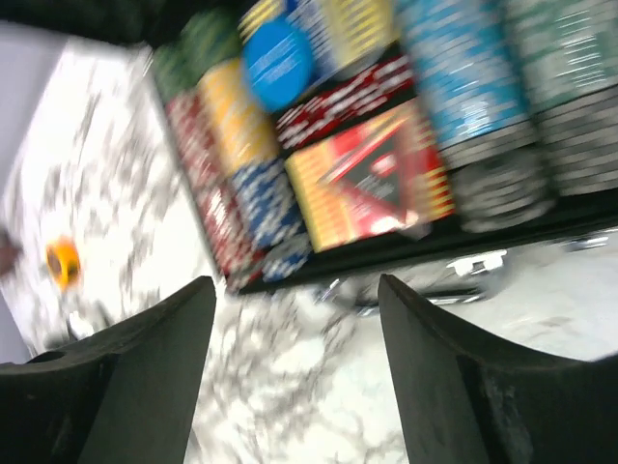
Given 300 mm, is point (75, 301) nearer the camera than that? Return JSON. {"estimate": false}
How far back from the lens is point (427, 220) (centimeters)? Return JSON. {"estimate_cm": 20.4}
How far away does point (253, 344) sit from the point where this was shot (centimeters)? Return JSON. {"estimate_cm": 35.8}
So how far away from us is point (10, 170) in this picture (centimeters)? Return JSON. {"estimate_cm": 58.6}
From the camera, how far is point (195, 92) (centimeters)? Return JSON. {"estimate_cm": 27.2}
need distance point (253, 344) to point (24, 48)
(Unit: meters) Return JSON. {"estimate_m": 0.406}
